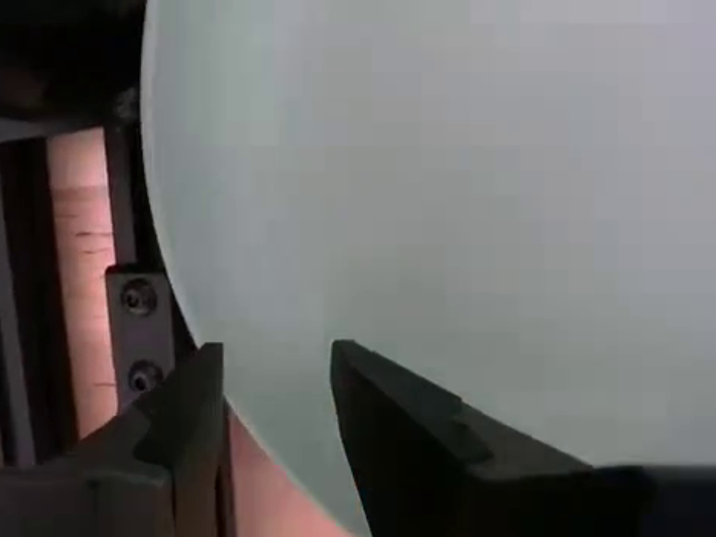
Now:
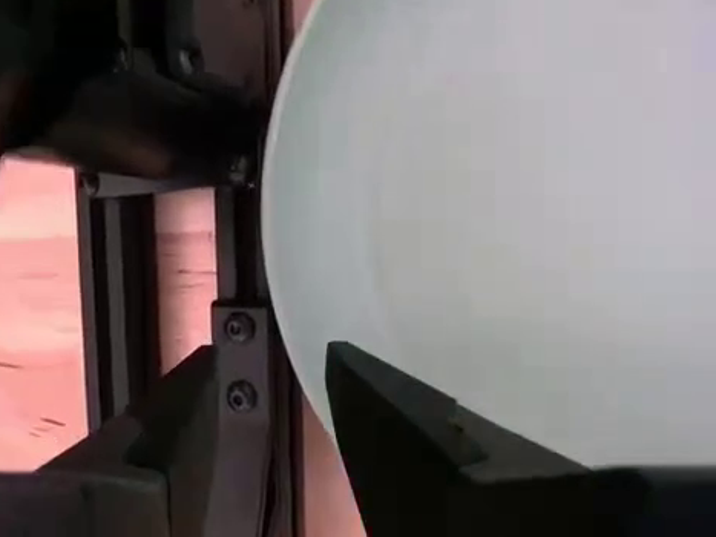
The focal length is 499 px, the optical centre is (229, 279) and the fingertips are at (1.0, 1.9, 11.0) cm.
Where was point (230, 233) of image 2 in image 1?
[125, 185]
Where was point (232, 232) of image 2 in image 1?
[127, 183]
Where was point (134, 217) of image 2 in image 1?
[16, 169]
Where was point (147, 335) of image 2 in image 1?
[46, 310]
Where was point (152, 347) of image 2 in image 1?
[53, 324]
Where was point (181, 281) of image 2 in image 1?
[83, 246]
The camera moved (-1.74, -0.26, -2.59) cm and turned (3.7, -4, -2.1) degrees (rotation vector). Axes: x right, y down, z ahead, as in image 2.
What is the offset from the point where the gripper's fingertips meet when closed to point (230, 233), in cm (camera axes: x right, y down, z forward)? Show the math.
Match in image 1: (125, 185)
Lens distortion: small
Corrected for the turn = (125, 185) rotated by (-3.7, 4, 2.1) degrees = (165, 216)
Parallax in x = 165 - 230 = -65 px
Pixels from centre = 165 - 229 = -64 px
Depth = (focal length × move right - pixels from centre × move ahead) / parallax = (499 × (-1.74) - (-64) × (-2.59)) / (-65) = (-868.26 - 165.76) / (-65) = -1034.02 / (-65) = 15.9 cm
Right of the camera = (x - centre x) × depth / focal length = (230 - 229) × 15.9 / 499 = 0.0 cm
Down from the camera = (y - centre y) × depth / focal length = (233 - 279) × 15.9 / 499 = -1.5 cm
Offset = (right, down, depth) - fingertips = (0.0, -1.5, 15.9) - (1.0, 1.9, 11.0) = (-1.0, -3.4, 4.9) cm
If I closed now, would that point be between the fingertips? no
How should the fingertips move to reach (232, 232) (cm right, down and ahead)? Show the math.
Match in image 1: (127, 183)
Lens distortion: small
Corrected for the turn = (127, 183) rotated by (-3.7, 4, 2.1) degrees = (167, 214)
Parallax in x = 167 - 232 = -65 px
Pixels from centre = 167 - 229 = -62 px
Depth = (focal length × move right - pixels from centre × move ahead) / parallax = (499 × (-1.74) - (-62) × (-2.59)) / (-65) = (-868.26 - 160.58) / (-65) = -1028.84 / (-65) = 15.8 cm
Right of the camera = (x - centre x) × depth / focal length = (232 - 229) × 15.8 / 499 = 0.1 cm
Down from the camera = (y - centre y) × depth / focal length = (232 - 279) × 15.8 / 499 = -1.5 cm
Offset = (right, down, depth) - fingertips = (0.1, -1.5, 15.8) - (1.0, 1.9, 11.0) = (-0.9, -3.4, 4.8) cm
If I closed now, would that point be between the fingertips? no
